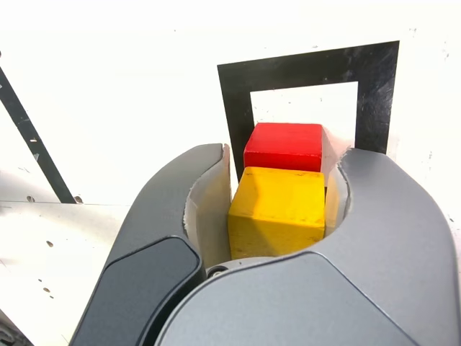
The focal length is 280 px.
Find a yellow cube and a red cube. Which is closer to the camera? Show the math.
Yellow cube: at (277, 210), depth ≈ 11.5 cm
Red cube: at (284, 146), depth ≈ 14.6 cm
Depths: 11.5 < 14.6
Closer to the camera: yellow cube
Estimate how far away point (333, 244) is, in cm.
6.5
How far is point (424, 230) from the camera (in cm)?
6.7
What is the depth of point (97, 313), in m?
0.06
